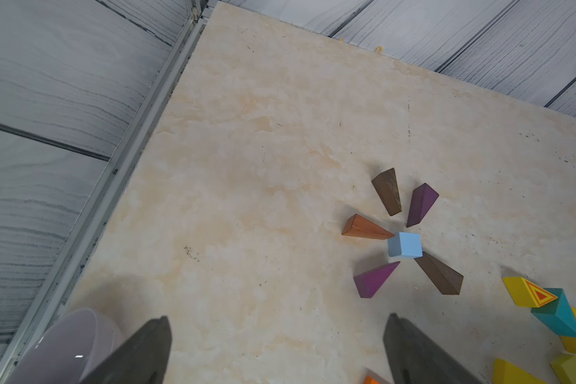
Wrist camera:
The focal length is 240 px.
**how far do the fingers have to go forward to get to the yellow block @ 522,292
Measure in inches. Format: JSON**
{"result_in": 6.8}

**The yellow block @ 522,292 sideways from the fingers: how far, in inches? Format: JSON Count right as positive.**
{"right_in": 13.6}

